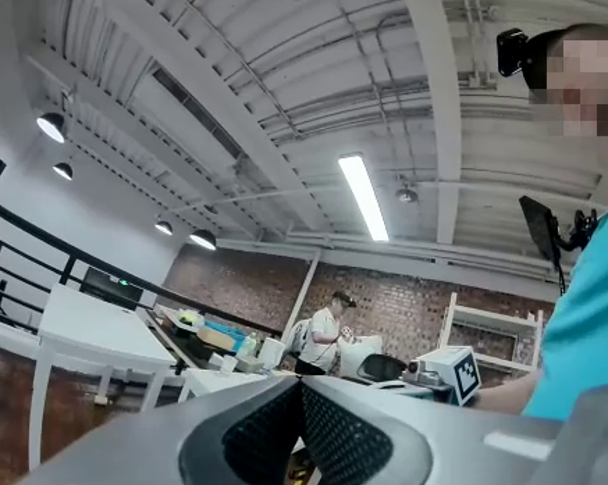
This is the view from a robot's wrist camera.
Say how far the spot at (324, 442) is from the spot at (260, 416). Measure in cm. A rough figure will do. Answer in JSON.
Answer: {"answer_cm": 4}
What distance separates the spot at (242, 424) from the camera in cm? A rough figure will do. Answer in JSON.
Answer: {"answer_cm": 6}
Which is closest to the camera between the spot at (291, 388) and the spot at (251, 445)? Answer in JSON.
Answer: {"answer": "spot at (251, 445)"}
